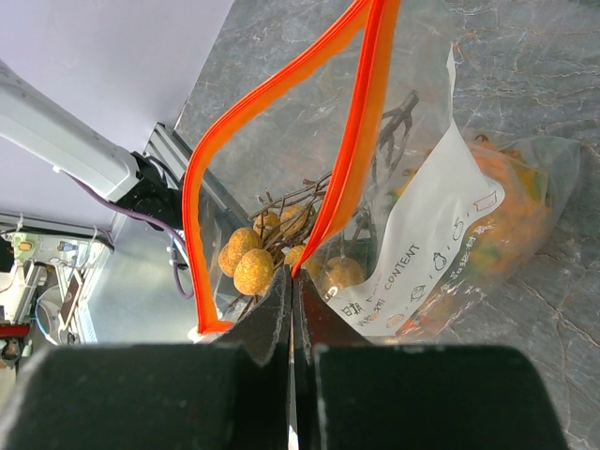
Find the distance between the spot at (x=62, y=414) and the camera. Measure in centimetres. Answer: 3
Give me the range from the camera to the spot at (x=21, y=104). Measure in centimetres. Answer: 37
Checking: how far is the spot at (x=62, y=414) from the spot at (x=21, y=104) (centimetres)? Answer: 46
